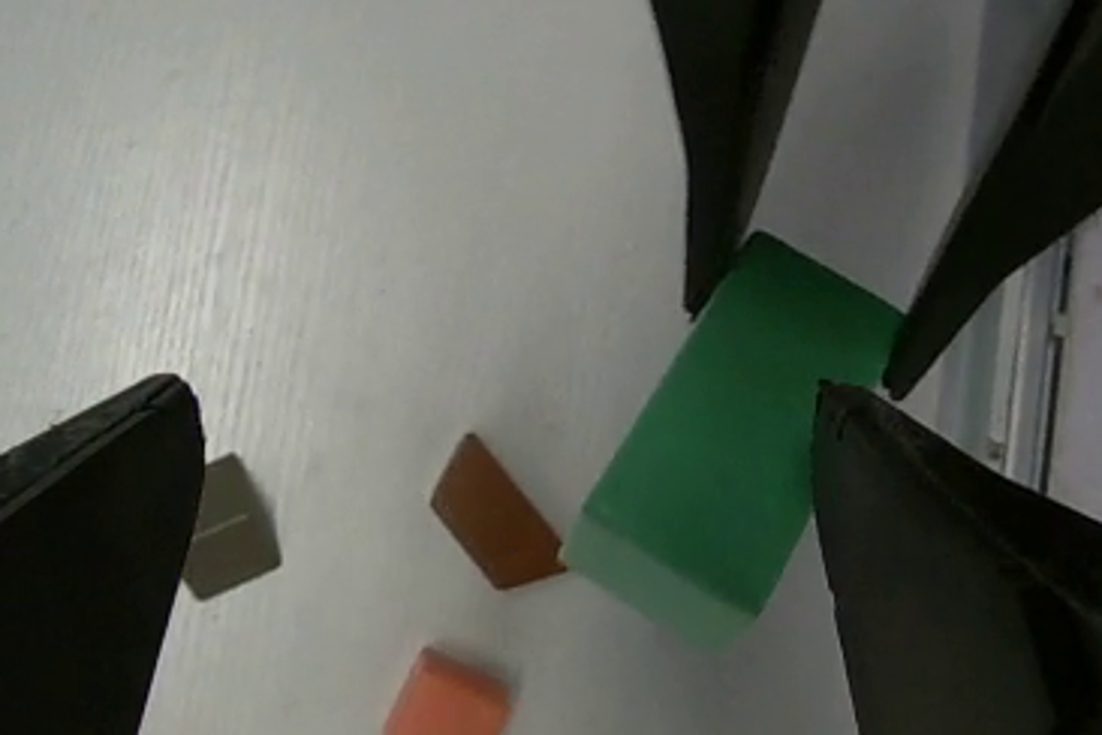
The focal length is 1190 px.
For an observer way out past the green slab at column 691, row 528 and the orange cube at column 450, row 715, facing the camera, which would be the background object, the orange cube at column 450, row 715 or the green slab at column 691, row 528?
the green slab
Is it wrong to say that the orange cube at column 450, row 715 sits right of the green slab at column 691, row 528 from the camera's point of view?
yes
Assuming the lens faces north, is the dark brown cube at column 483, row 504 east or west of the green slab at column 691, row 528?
west
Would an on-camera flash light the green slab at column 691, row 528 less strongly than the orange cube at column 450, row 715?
no
